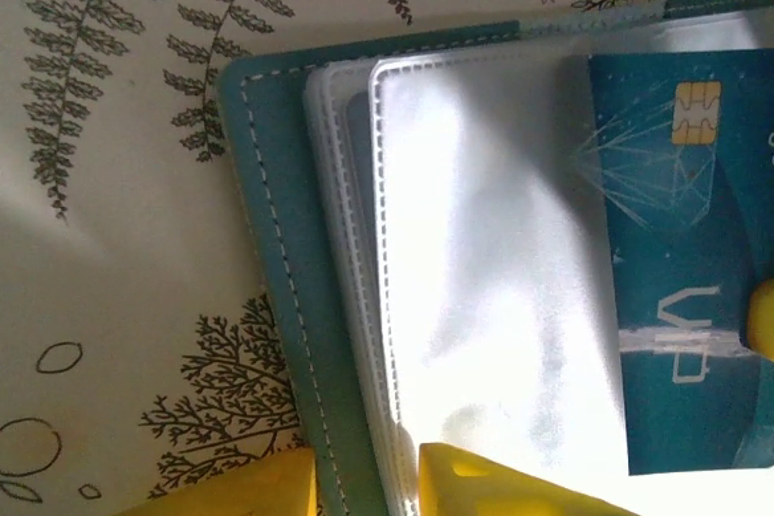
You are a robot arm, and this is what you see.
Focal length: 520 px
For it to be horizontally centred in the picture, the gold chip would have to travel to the left.
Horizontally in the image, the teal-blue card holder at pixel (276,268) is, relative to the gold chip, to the left.
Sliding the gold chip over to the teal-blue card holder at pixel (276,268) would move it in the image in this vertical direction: down.
